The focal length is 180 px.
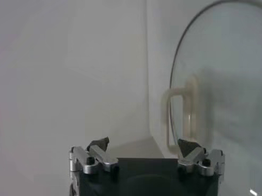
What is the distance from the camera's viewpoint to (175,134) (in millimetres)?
352

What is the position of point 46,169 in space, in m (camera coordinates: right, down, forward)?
(-0.293, 0.248, 0.612)

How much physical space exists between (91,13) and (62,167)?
0.518 meters

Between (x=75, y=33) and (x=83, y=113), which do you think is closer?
(x=75, y=33)

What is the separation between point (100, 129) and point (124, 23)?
0.351m

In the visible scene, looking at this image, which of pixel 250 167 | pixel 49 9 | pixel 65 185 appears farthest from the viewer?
pixel 65 185

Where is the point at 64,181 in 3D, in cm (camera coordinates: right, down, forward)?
(-23.9, 30.1, 63.2)

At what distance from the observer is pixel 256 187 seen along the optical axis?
0.570 ft

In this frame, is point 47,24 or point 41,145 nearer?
point 47,24

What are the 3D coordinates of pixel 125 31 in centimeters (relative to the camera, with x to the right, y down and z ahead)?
(-1.8, -20.4, 53.7)

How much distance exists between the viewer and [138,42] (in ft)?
1.798

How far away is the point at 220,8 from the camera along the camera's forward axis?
0.641 ft

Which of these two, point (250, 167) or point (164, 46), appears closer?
point (250, 167)

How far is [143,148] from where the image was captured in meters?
0.639

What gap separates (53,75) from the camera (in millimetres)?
544

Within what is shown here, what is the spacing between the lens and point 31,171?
0.606 m

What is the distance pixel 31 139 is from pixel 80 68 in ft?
0.935

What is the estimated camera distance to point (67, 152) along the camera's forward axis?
23.88 inches

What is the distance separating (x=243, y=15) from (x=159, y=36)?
272 mm

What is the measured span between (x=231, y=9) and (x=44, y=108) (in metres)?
0.555

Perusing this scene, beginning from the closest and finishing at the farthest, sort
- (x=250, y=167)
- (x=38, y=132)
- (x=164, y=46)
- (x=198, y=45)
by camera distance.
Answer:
(x=250, y=167) → (x=198, y=45) → (x=164, y=46) → (x=38, y=132)

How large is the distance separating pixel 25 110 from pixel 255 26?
0.607 meters

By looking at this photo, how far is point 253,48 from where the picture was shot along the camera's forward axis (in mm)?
159
